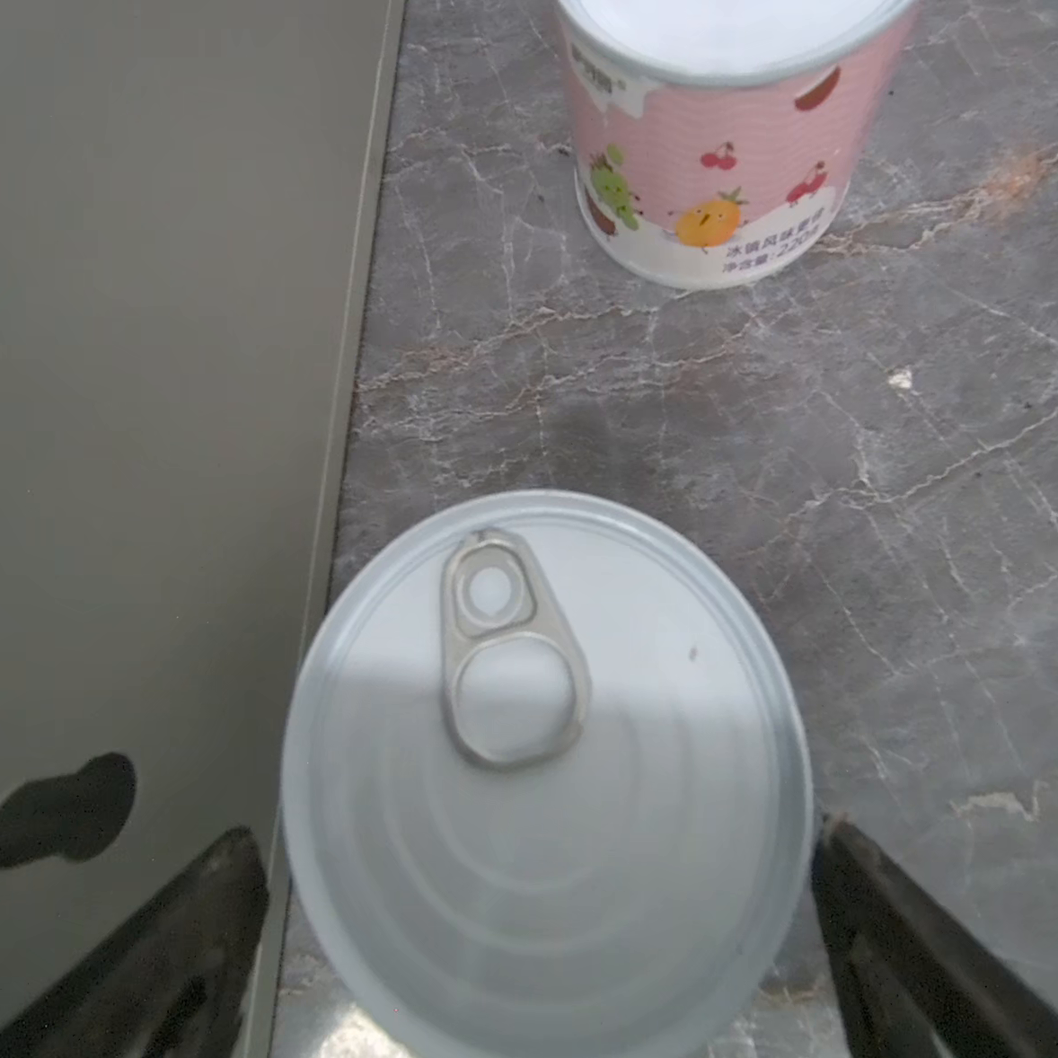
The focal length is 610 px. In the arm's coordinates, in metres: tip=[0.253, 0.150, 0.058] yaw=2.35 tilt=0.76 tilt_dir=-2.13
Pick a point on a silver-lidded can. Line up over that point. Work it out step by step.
Silver-lidded can: at (539, 746)
Spot straight below the gripper: (530, 864)
Gap right in the image ≈ 0.004 m
Gap up in the image ≈ 0.017 m
Image right, in the arm's axes = (cos(yaw), sin(yaw)) = (cos(2.35), sin(2.35)) = (-0.703, 0.711)
Image up, in the arm's axes = (-sin(yaw), cos(yaw)) = (-0.711, -0.703)
Move = gap right * image right + gap up * image up = 0.004 * (-0.703, 0.711) + 0.017 * (-0.711, -0.703) = (-0.015, -0.009) m
Goal = tip + move = (0.253, 0.150) + (-0.015, -0.009) = (0.238, 0.141) m
Distance to move = sqrt((-0.015)^2 + (-0.009)^2) = 0.017 m
Lined up before the move (within 0.02 m)? 0.017 < 0.02, so yes
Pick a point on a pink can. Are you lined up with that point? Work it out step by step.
Pink can: at (716, 159)
Spot straight below the gripper: (530, 864)
Gap right in the image ≈ 0.037 m
Gap up in the image ≈ 0.120 m
Image right, in the arm's axes = (cos(yaw), sin(yaw)) = (cos(2.35), sin(2.35)) = (-0.703, 0.711)
Image up, in the arm's axes = (-sin(yaw), cos(yaw)) = (-0.711, -0.703)
Move = gap right * image right + gap up * image up = 0.037 * (-0.703, 0.711) + 0.120 * (-0.711, -0.703) = (-0.111, -0.058) m
Goal = tip + move = (0.253, 0.150) + (-0.111, -0.058) = (0.142, 0.092) m
Distance to move = sqrt((-0.111)^2 + (-0.058)^2) = 0.125 m
Lined up (within 0.02 m)? 0.125 >= 0.02, so no
